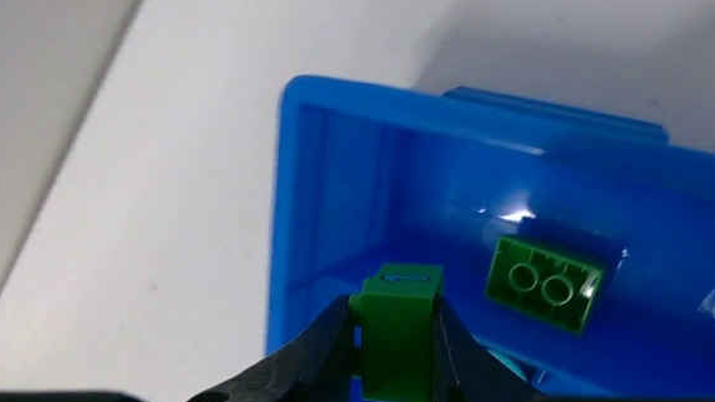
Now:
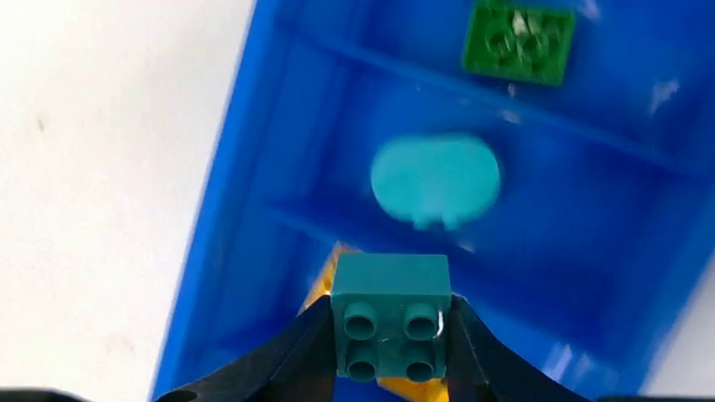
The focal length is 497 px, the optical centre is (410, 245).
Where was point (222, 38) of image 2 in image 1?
hidden
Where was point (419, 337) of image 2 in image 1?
moved
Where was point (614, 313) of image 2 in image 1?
out of view
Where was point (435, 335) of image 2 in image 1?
moved
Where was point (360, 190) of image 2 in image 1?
hidden
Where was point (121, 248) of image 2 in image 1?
hidden
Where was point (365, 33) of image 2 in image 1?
[390, 221]
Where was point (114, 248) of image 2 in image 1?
hidden
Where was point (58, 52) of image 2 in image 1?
[155, 229]
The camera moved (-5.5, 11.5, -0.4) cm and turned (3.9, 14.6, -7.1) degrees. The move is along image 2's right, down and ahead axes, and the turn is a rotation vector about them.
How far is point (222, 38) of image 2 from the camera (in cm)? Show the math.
Same point in image 1: hidden, so can't triangulate
Estimated depth ≈ 30.2 cm
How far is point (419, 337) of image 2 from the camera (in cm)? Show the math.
Same point in image 1: it moved, so can't triangulate
Estimated depth ≈ 12.8 cm
